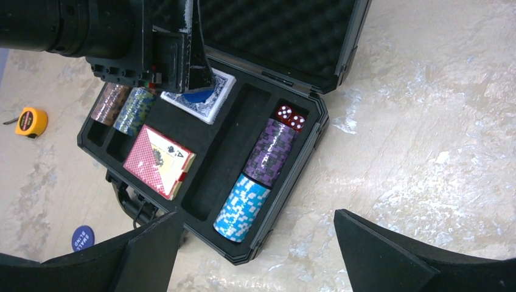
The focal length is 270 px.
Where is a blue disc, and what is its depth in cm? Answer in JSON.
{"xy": [83, 238], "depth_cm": 43.3}
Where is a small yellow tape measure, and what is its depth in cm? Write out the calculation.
Position in the image: (33, 118)
Opposite edges: (22, 135), (30, 107)
Size in the image = sqrt((30 - 22)^2 + (135 - 107)^2) = 29 px
Physical size ≈ 5.6 cm
Depth = focal length * physical size / size in the image = 270 * 5.6 / 29 = 52.1 cm
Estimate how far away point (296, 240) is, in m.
0.326
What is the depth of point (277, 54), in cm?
31.6
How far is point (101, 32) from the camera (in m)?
0.194
